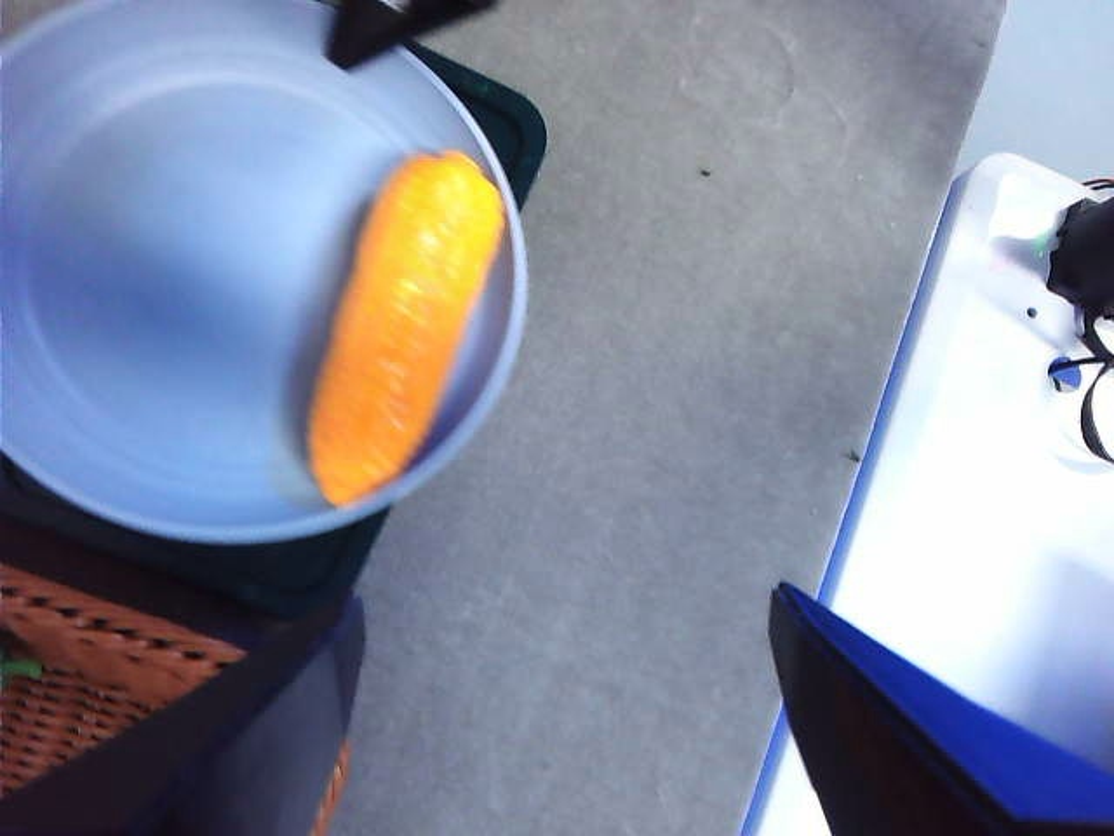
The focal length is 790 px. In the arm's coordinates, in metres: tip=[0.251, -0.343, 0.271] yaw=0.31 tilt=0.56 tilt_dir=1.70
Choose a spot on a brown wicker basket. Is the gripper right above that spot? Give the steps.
Brown wicker basket: at (117, 662)
Spot straight below the gripper: (513, 582)
Offset right in the picture ~ -0.148 m
Offset up in the picture ~ -0.027 m
Picture right, in the arm's axes = (cos(yaw), sin(yaw)) = (cos(0.31), sin(0.31)) = (0.952, 0.305)
Picture up, in the arm's axes = (-sin(yaw), cos(yaw)) = (-0.305, 0.952)
Move = offset right * picture right + offset up * picture up = -0.148 * (0.952, 0.305) + (-0.027) * (-0.305, 0.952) = (-0.133, -0.071) m
Target = tip + move = (0.251, -0.343) + (-0.133, -0.071) = (0.118, -0.414) m
Distance to move = sqrt((-0.133)**2 + (-0.071)**2) = 0.151 m
Lined up (within 0.02 m)? 0.151 >= 0.02, so no
